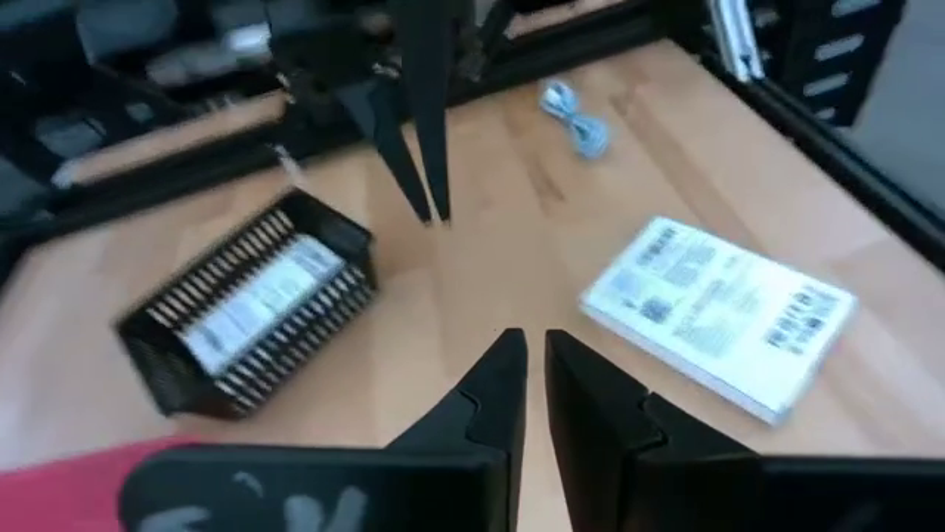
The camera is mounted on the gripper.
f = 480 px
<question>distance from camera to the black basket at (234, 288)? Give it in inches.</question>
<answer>Seen from the camera, the black basket at (234, 288) lies at a depth of 14.2 inches.</answer>
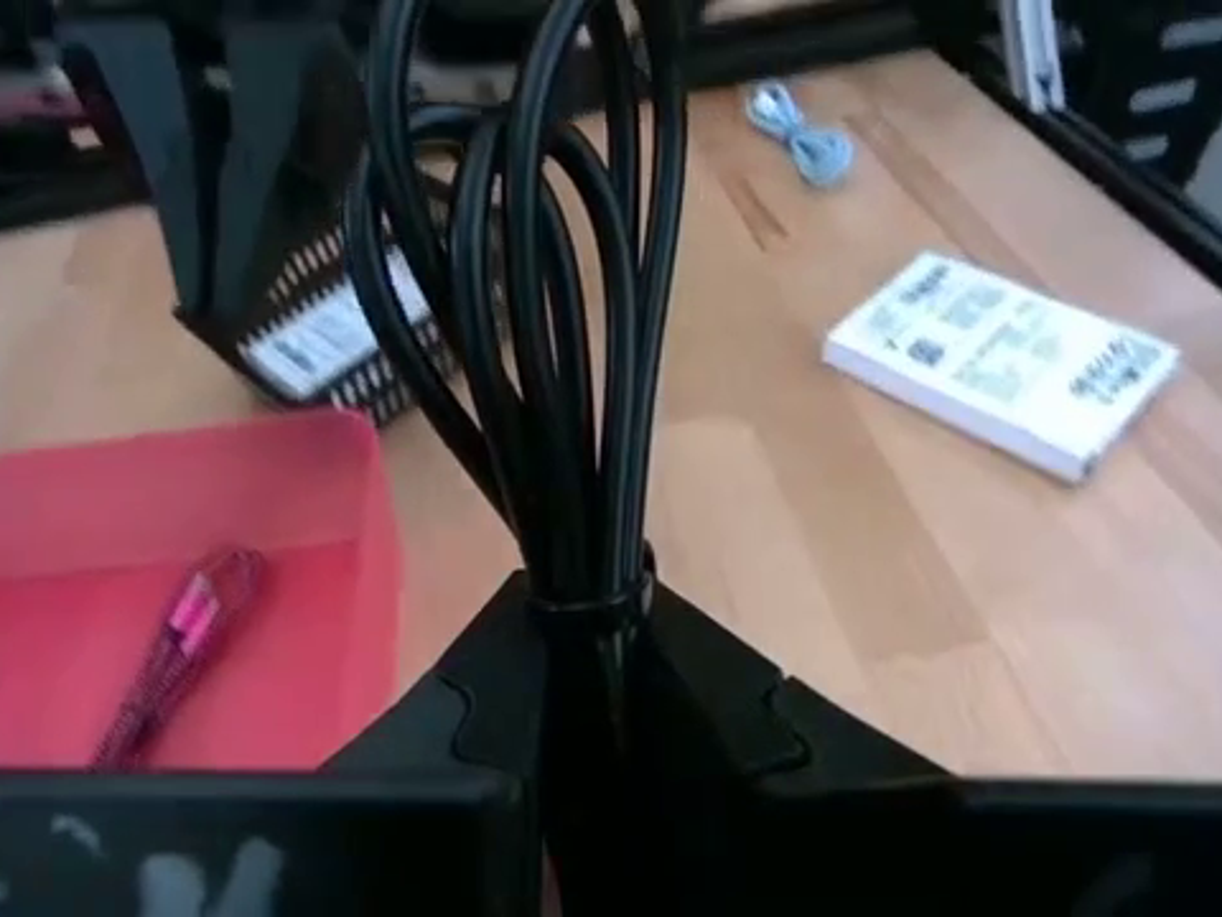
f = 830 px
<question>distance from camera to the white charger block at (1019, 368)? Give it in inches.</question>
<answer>Seen from the camera, the white charger block at (1019, 368) lies at a depth of 13.7 inches.</answer>
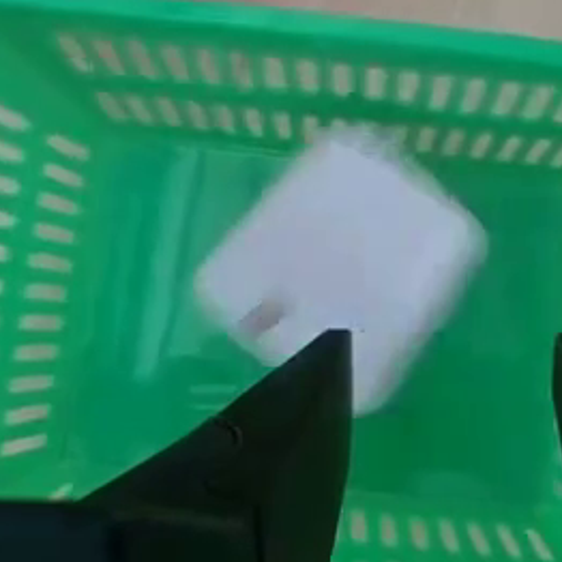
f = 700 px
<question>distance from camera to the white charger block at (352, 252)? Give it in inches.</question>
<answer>Seen from the camera, the white charger block at (352, 252) lies at a depth of 5.8 inches.</answer>
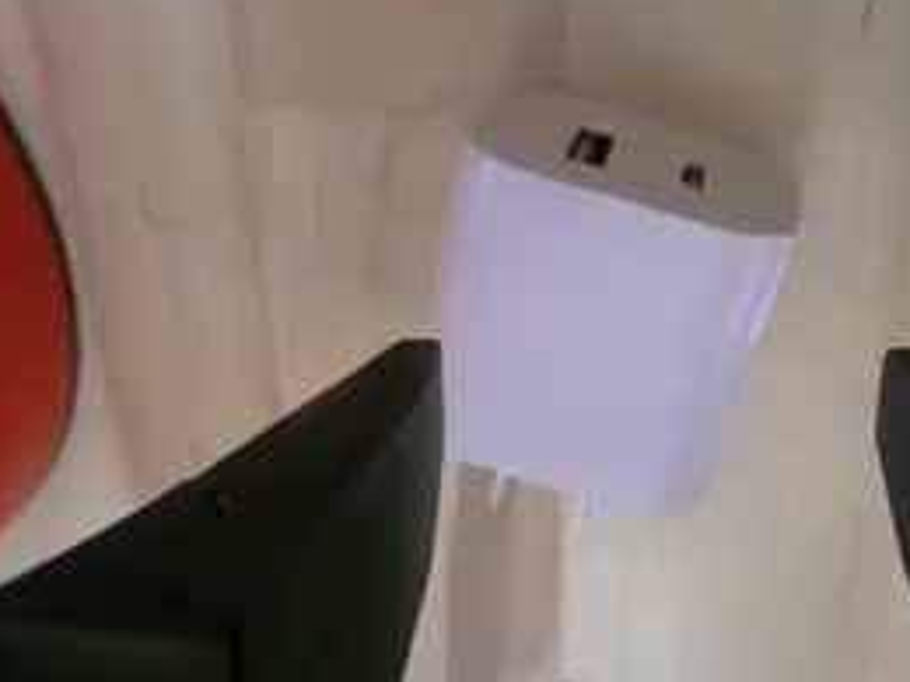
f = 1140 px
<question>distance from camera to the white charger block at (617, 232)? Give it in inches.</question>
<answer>Seen from the camera, the white charger block at (617, 232) lies at a depth of 4.7 inches.</answer>
